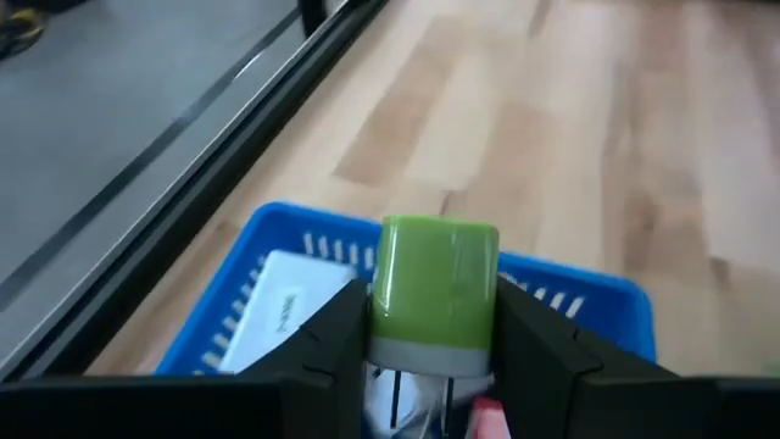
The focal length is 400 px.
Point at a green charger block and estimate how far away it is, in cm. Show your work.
Pixel: (434, 285)
Edges: (427, 373), (441, 219)
Apparent size = √((441 − 427)² + (373 − 219)²) = 155 px
True size ≈ 3.2 cm
Distance = focal length × true size / apparent size = 400 × 3.2 / 155 = 8.3 cm
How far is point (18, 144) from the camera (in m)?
1.637
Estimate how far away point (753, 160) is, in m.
0.248
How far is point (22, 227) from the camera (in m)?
1.387
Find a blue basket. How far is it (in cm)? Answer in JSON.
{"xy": [600, 299], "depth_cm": 14.1}
